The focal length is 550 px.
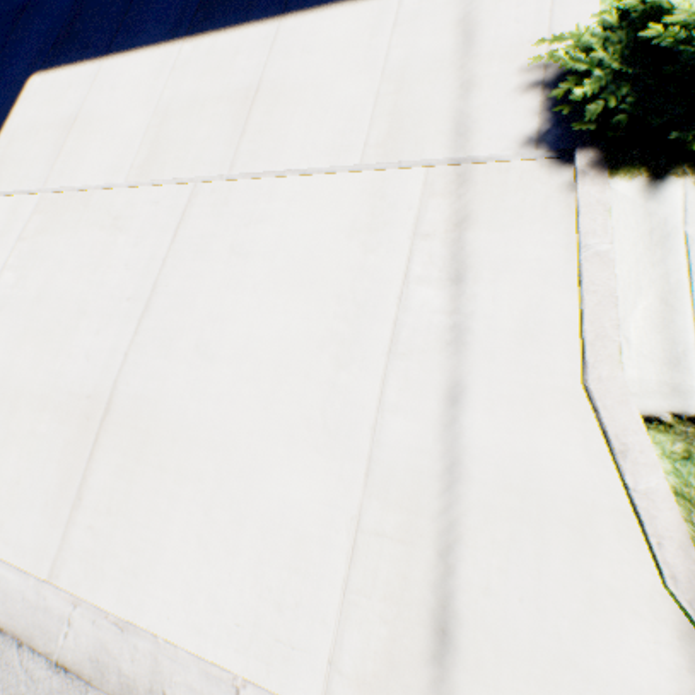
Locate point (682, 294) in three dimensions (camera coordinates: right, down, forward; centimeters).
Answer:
(168, -28, 280)

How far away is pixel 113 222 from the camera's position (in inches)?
193

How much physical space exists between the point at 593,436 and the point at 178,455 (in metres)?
2.53

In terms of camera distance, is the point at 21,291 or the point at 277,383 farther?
the point at 21,291

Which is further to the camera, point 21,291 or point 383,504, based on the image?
point 21,291

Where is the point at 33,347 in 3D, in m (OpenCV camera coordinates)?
(-2.72, -0.02, 4.65)

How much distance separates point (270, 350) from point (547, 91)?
257 cm

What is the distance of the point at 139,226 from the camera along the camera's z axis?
4.73 metres

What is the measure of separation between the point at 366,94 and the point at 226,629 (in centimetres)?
383

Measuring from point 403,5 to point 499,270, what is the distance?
2.73 metres

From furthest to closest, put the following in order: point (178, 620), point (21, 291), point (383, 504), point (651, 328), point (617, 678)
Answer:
point (21, 291), point (178, 620), point (383, 504), point (651, 328), point (617, 678)

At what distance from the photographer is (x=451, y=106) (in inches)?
152

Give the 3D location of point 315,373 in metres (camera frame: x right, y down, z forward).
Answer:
(-0.21, 0.14, 3.50)

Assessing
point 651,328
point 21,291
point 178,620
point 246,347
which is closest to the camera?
point 651,328

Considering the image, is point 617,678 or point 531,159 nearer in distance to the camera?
point 617,678

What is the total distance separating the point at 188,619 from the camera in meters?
3.34

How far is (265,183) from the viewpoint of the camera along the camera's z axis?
432 cm

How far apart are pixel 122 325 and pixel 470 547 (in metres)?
3.06

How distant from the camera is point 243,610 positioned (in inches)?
127

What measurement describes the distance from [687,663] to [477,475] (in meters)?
1.07

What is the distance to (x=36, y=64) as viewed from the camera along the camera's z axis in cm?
670

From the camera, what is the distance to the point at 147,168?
500cm

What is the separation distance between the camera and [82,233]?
5.01 m
